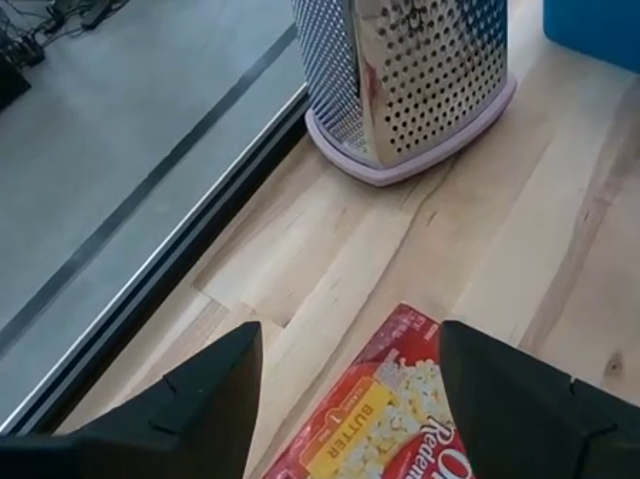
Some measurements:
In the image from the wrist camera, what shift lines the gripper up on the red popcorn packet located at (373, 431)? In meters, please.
0.023 m right, 0.119 m down

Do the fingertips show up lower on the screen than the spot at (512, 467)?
no

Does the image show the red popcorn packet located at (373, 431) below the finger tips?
yes

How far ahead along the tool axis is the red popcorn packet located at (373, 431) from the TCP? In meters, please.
0.106 m

